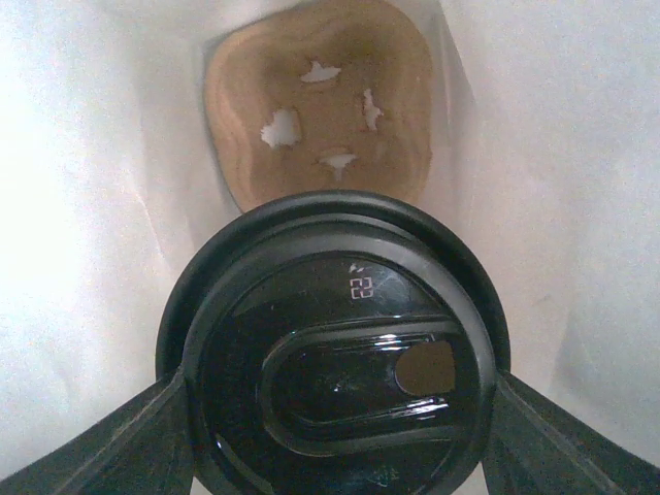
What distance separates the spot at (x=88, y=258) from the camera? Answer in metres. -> 0.184 m from the camera.
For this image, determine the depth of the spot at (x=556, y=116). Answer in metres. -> It's 0.192 m away.
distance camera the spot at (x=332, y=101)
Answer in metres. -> Approximately 0.176 m.
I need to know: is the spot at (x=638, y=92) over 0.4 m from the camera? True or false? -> False
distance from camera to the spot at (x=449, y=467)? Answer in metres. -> That's 0.093 m.
